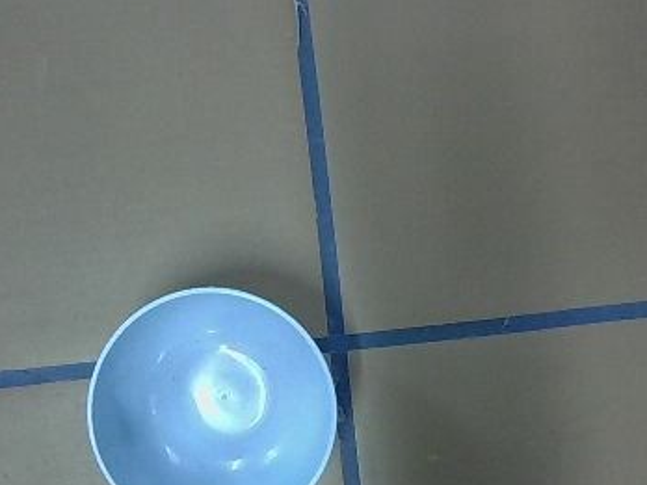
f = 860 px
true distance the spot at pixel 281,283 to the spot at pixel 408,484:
5.6 inches
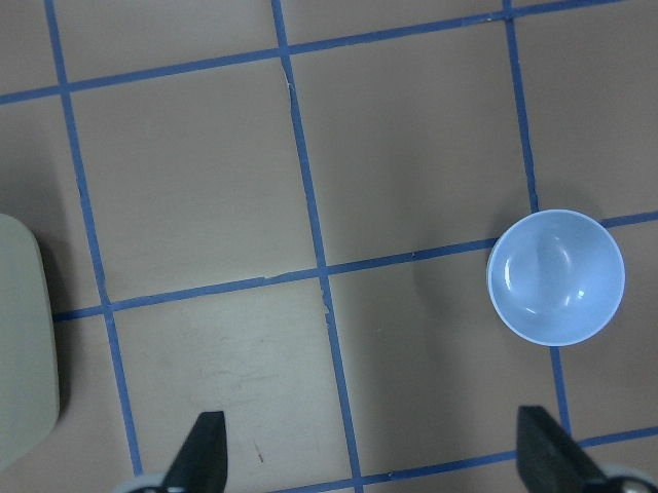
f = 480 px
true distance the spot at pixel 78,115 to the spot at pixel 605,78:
22.5 inches
